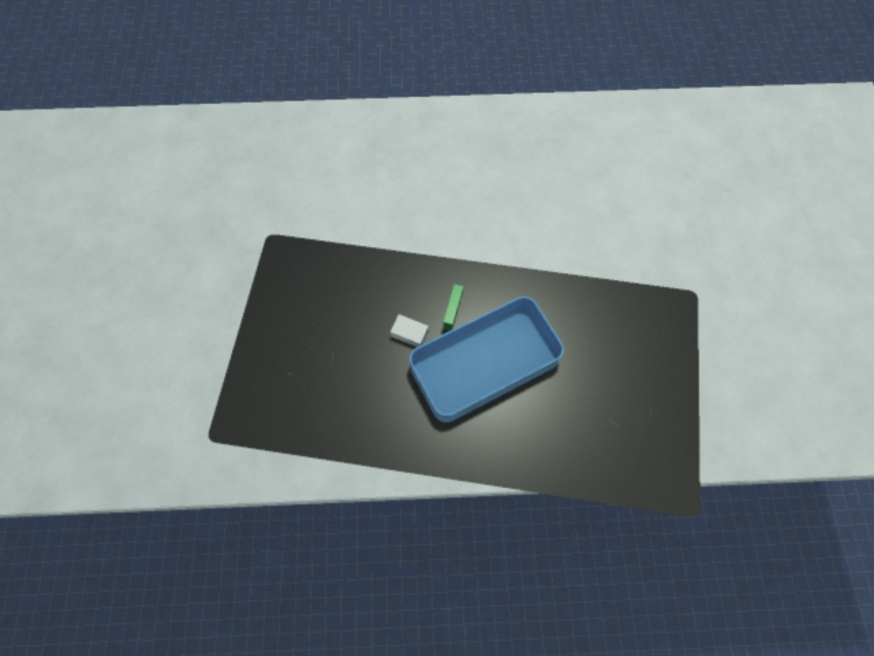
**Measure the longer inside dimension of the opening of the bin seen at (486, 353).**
Around 20 cm.

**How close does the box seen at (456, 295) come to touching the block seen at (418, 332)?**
Around 2 cm.

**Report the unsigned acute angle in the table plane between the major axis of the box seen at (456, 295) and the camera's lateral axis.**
Around 75°.

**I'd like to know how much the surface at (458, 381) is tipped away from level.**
Around 0°.

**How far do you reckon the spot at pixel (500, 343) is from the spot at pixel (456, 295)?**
Around 9 cm.

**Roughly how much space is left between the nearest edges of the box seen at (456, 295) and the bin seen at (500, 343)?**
Around 1 cm.

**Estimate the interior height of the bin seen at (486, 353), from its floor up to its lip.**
Around 4 cm.

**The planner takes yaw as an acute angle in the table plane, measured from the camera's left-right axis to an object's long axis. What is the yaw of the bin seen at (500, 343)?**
Around 28°.

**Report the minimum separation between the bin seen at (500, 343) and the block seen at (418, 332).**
Around 1 cm.

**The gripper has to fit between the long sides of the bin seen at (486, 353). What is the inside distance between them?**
Around 10 cm.

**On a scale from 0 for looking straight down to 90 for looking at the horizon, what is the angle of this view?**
Around 22°.

